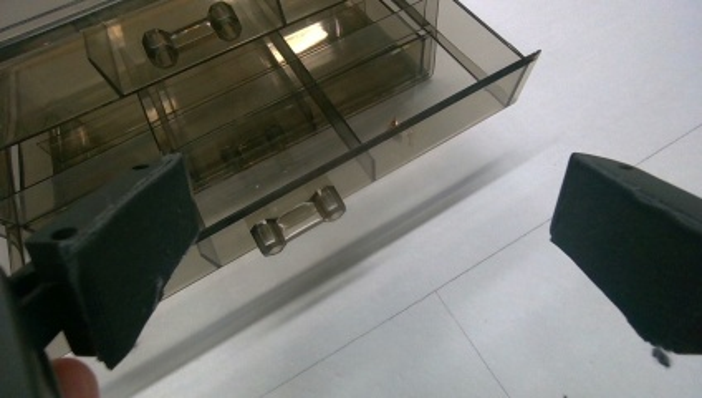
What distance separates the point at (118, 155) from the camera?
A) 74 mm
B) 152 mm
B) 152 mm
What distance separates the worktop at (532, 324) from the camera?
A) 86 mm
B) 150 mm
B) 150 mm
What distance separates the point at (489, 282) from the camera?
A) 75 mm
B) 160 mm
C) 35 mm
B) 160 mm
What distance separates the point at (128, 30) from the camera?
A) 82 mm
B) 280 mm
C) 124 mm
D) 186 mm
C) 124 mm
